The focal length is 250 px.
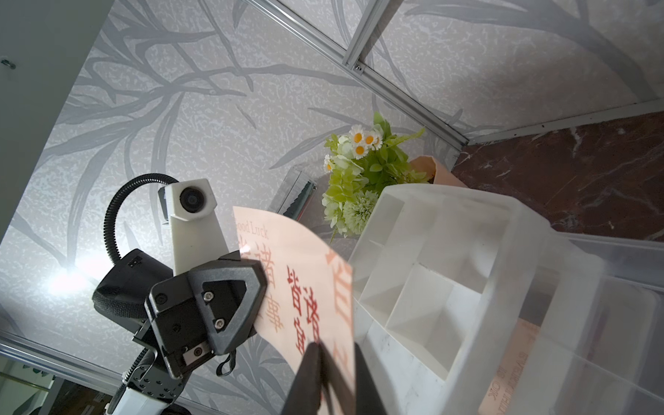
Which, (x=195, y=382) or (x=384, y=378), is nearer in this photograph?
(x=384, y=378)

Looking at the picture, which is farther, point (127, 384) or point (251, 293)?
point (127, 384)

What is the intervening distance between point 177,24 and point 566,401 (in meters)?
0.90

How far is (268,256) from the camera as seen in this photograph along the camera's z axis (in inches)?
5.68

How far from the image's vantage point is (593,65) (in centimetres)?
36.7

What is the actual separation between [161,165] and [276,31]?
0.44 metres

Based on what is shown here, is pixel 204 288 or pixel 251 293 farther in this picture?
pixel 204 288

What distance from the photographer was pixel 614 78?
366 mm

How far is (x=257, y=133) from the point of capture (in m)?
0.68

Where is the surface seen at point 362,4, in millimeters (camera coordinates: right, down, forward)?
(59, -370, 493)

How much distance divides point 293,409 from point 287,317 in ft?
0.24

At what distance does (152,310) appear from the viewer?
0.610 ft

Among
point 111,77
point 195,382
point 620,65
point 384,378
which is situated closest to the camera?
point 384,378

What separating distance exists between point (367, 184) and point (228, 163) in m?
0.46

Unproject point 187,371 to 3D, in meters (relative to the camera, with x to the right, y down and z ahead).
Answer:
(-0.109, 0.116, 0.187)

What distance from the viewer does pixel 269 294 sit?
0.15 meters

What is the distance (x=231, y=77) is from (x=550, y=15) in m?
0.64

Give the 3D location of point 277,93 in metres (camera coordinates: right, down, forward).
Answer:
(-0.146, -0.284, 0.674)

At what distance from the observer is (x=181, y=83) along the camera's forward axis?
0.64 meters

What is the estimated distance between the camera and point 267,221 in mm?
134

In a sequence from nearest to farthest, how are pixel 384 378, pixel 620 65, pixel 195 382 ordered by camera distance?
pixel 384 378 → pixel 620 65 → pixel 195 382

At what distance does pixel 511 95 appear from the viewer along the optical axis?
19.65 inches

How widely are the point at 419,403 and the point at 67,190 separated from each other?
33.88 inches
